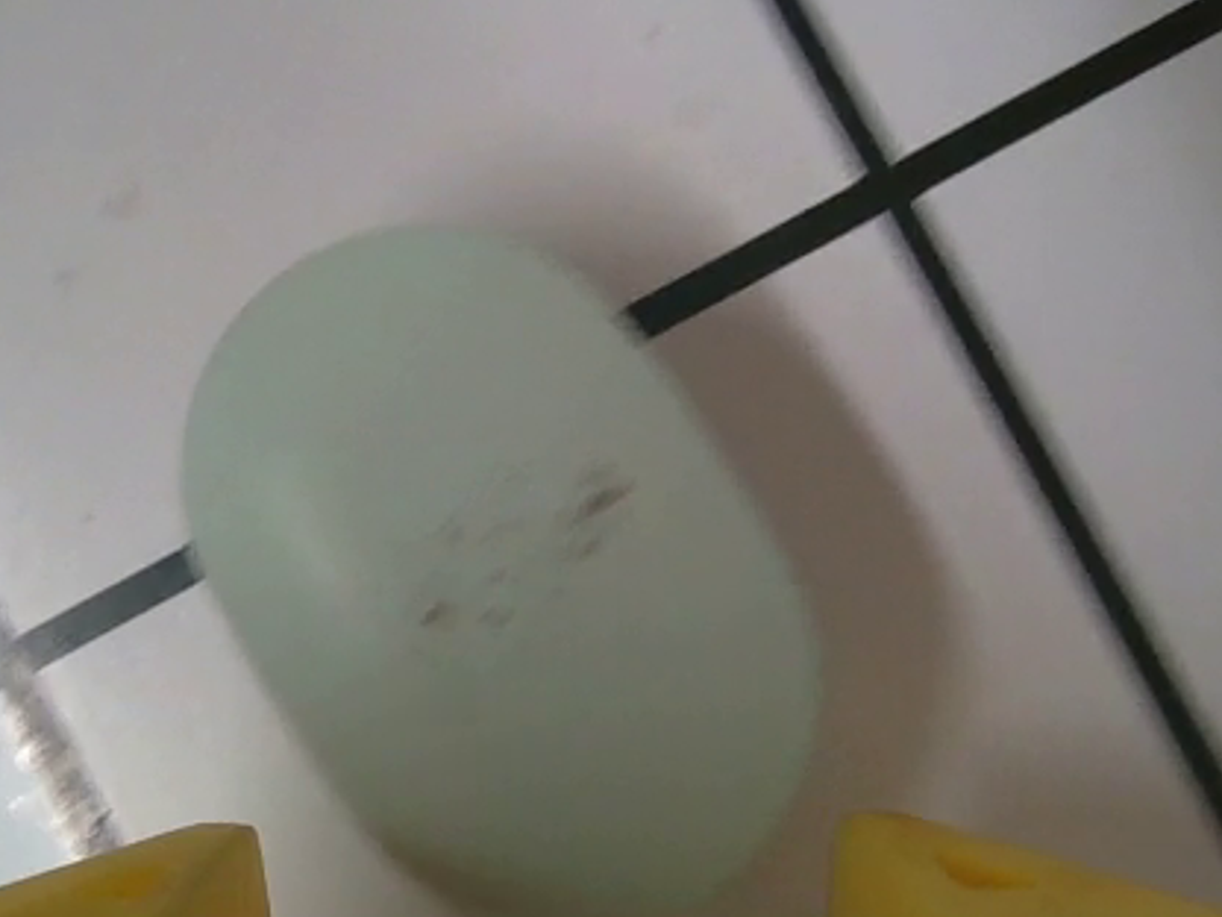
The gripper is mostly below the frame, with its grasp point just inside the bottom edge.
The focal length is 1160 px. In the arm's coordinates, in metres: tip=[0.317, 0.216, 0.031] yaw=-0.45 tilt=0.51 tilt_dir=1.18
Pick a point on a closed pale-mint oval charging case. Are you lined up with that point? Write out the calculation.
Closed pale-mint oval charging case: pixel (494, 577)
Going straight down, the gripper lands at: (547, 884)
Error right in the picture ≈ -0.004 m
Error up in the picture ≈ 0.025 m
Picture right, in the arm's axes = (cos(yaw), sin(yaw)) = (cos(-0.45), sin(-0.45)) = (0.900, -0.435)
Picture up, in the arm's axes = (-sin(yaw), cos(yaw)) = (0.435, 0.900)
Move = error right × picture right + error up × picture up = -0.004 × (0.900, -0.435) + 0.025 × (0.435, 0.900) = (0.007, 0.024) m
Goal = tip + move = (0.317, 0.216) + (0.007, 0.024) = (0.324, 0.240) m
Length of the move = √(0.007² + 0.024²) = 0.025 m
Lined up (within 0.02 m)? 0.025 ≥ 0.02, so no
